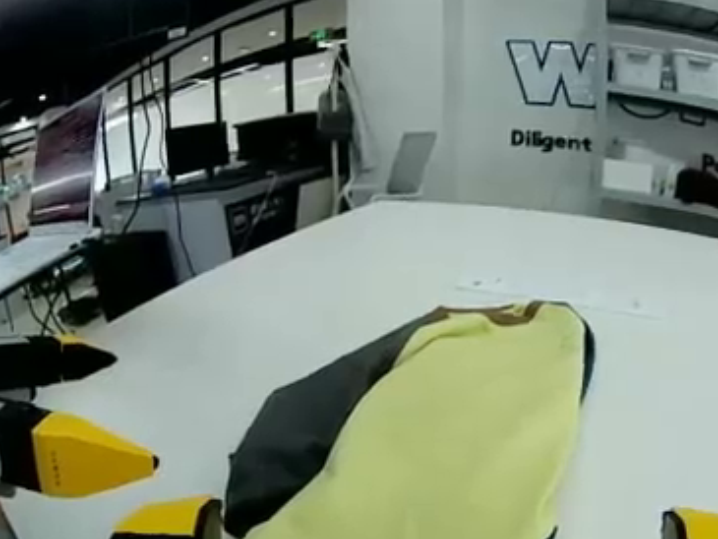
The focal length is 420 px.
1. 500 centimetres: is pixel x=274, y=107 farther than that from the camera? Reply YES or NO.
NO.
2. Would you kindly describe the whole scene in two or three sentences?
A yellow and dark grey piece of clothing lies on a large white table, with yellow and black gripper fingers visible at the left and bottom edges. Behind the table is an office or lab space with monitors, a laptop and cables on the left. On the right, there is a light wall with dark lettering and shelves holding white containers.
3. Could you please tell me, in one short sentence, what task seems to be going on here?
A robot seems to be handling or folding a garment on a white table.
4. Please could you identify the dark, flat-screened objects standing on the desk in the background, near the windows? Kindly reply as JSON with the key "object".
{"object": "computer monitors"}
